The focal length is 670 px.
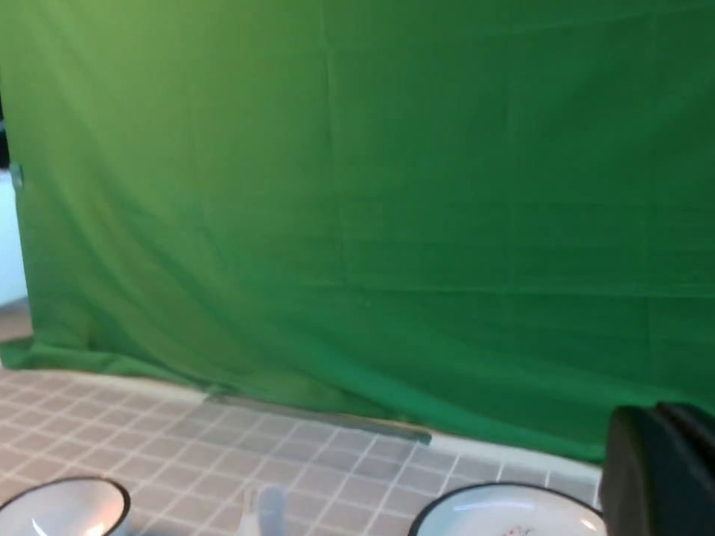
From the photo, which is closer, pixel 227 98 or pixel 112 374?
pixel 227 98

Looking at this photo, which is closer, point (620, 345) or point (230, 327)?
point (620, 345)

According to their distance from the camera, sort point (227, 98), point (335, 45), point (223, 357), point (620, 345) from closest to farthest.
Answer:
point (620, 345) → point (335, 45) → point (227, 98) → point (223, 357)

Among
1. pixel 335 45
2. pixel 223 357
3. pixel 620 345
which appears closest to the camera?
pixel 620 345

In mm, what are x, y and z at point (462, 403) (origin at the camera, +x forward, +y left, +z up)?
(765, -120, -155)

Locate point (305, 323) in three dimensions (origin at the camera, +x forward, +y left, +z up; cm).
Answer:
(83.2, 6.3, -6.8)

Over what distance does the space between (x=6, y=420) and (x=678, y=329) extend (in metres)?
0.771

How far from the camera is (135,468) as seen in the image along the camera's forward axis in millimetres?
731

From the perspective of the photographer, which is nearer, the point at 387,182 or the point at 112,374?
the point at 387,182

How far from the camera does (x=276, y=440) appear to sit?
0.772 metres

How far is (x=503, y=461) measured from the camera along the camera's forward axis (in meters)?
0.715

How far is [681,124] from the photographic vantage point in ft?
2.048

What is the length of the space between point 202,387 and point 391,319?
0.924 feet

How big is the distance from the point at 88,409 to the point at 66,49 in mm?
457

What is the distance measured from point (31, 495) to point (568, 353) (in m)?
0.529

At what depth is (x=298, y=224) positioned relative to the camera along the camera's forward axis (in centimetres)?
81.2

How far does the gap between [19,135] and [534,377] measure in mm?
749

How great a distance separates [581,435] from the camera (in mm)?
714

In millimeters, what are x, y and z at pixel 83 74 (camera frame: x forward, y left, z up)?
(899, 347, 247)

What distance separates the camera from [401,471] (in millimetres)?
705

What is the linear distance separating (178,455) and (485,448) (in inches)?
13.21

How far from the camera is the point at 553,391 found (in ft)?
2.355

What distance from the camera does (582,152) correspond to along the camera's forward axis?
2.181 ft
